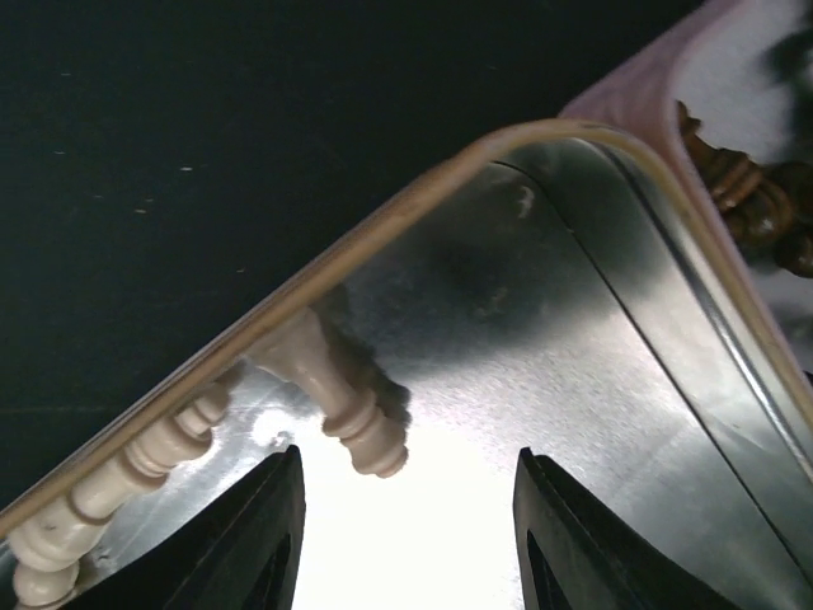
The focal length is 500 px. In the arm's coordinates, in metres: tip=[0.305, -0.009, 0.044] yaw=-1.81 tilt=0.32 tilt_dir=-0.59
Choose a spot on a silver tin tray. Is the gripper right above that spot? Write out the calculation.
Silver tin tray: pixel (597, 407)
Spot straight below the gripper: (399, 420)
Error right in the picture ≈ 0.056 m
Error up in the picture ≈ -0.001 m
Picture right, in the arm's axes = (cos(yaw), sin(yaw)) = (cos(-1.81), sin(-1.81)) = (-0.237, -0.972)
Picture up, in the arm's axes = (-sin(yaw), cos(yaw)) = (0.972, -0.237)
Move = error right · picture right + error up · picture up = 0.056 · (-0.237, -0.972) + (-0.001) · (0.972, -0.237) = (-0.014, -0.054) m
New position = tip + move = (0.305, -0.009) + (-0.014, -0.054) = (0.291, -0.063) m
Length of the move = √((-0.014)² + (-0.054)²) = 0.056 m
Lined up (within 0.02 m)? 0.056 ≥ 0.02, so no
